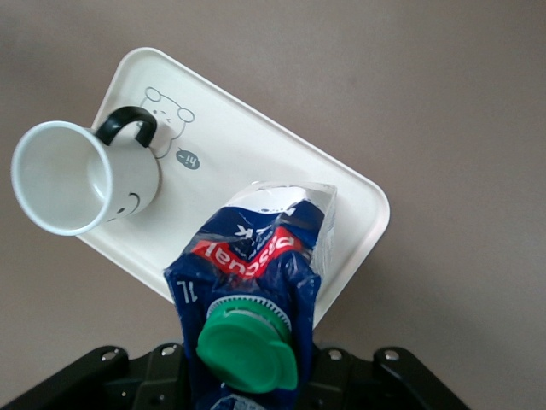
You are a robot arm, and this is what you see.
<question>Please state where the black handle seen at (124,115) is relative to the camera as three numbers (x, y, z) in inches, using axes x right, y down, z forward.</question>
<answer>(-5.0, -3.0, 10.8)</answer>
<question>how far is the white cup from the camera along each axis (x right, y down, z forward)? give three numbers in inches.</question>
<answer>(-8.0, -0.9, 13.2)</answer>
